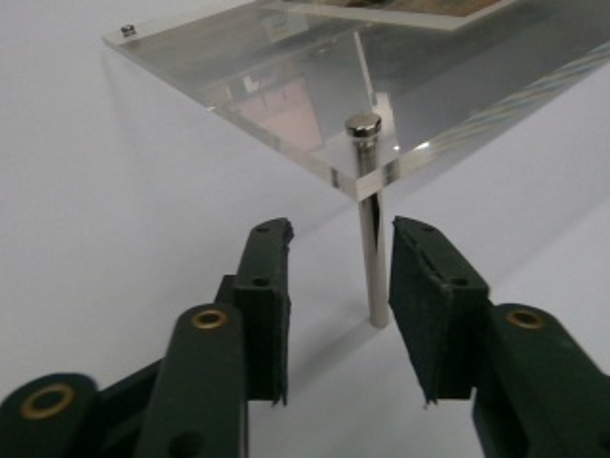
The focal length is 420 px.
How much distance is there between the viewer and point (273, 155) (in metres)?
0.187

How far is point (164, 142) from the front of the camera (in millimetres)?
197

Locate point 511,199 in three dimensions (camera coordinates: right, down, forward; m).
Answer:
(0.082, -0.012, 0.165)

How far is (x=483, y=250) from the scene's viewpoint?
5.91 inches

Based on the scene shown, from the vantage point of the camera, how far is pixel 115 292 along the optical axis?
0.477 ft

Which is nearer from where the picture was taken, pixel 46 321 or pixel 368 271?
pixel 368 271

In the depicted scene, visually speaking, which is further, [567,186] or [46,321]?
[567,186]

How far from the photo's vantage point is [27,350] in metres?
0.133

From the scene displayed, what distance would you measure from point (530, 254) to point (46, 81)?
265 millimetres

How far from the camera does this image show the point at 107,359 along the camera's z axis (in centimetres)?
13.0

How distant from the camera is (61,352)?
132 millimetres

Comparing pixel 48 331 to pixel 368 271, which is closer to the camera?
pixel 368 271

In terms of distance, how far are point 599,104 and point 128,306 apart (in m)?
0.229

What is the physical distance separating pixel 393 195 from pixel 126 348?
0.113m

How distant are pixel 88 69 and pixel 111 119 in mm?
57

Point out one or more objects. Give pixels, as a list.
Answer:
- steel pin (374, 249)

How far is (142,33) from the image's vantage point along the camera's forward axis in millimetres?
258

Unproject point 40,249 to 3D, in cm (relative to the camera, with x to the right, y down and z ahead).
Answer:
(-10.3, 0.8, 15.9)
